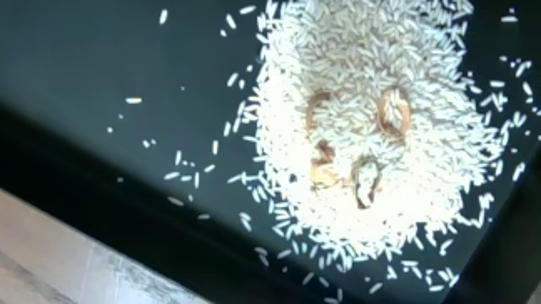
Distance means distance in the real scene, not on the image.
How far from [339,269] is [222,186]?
0.065m

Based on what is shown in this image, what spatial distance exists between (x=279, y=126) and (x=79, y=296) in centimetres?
12.4

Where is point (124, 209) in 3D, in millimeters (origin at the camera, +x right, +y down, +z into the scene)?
(-65, 26, 240)

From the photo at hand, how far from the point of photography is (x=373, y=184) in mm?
229

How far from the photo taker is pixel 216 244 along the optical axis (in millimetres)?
244

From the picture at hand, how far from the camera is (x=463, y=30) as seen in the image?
0.231 meters

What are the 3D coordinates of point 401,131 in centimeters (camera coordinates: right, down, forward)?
(5.5, -0.9, 22.8)

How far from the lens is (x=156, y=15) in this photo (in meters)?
0.237

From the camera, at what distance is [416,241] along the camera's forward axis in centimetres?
24.0

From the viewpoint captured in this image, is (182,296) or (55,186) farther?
(182,296)

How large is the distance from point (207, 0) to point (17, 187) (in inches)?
4.29

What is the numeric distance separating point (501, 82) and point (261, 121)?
0.104 meters

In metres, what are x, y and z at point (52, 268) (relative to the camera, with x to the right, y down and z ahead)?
(-0.102, 0.055, 0.252)

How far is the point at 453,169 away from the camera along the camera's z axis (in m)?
0.235

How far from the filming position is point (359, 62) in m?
0.230

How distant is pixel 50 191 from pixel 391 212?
0.145 metres

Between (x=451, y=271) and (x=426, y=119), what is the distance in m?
0.070

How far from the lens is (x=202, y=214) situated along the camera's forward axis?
0.799ft

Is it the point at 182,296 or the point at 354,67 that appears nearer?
the point at 354,67

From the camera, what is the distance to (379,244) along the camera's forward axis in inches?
9.47
